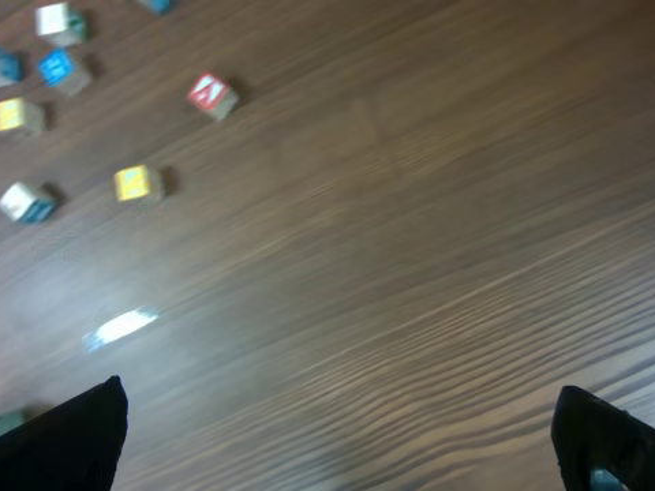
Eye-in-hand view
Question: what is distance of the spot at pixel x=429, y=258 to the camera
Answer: 42.5 centimeters

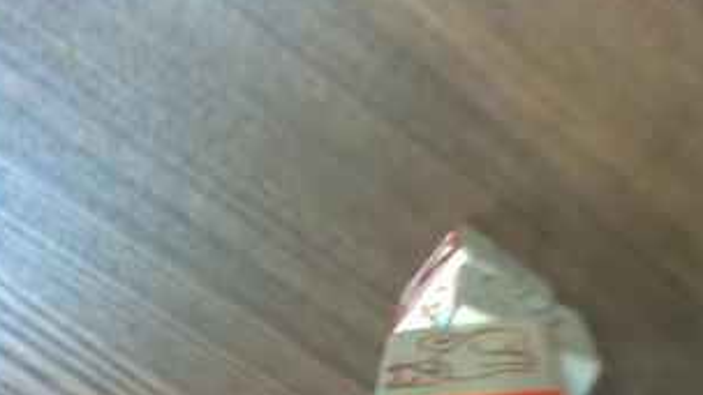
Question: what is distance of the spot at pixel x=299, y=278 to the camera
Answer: 20.7 centimeters

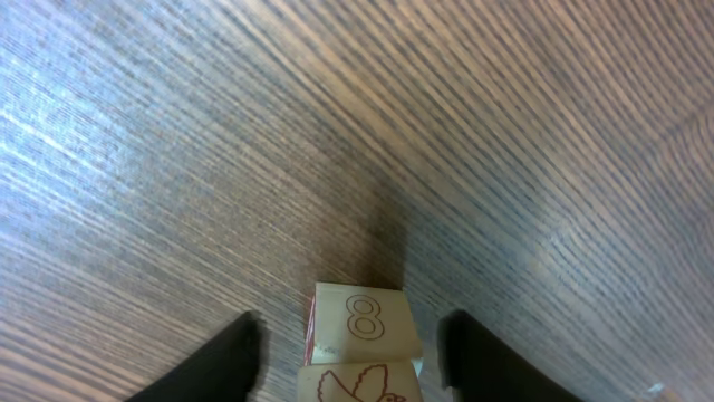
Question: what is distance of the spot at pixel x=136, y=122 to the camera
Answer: 9.6 centimeters

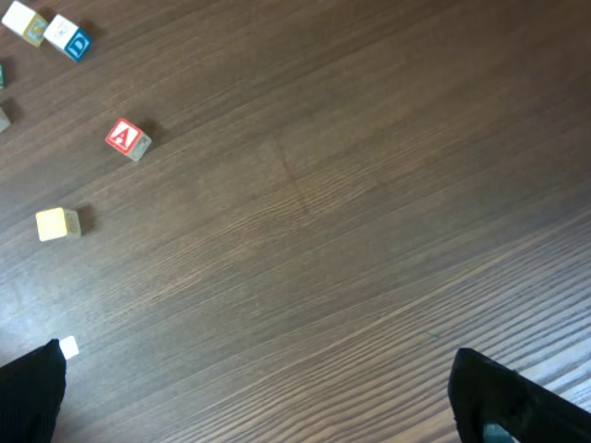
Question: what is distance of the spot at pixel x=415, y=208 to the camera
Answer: 42.7 centimeters

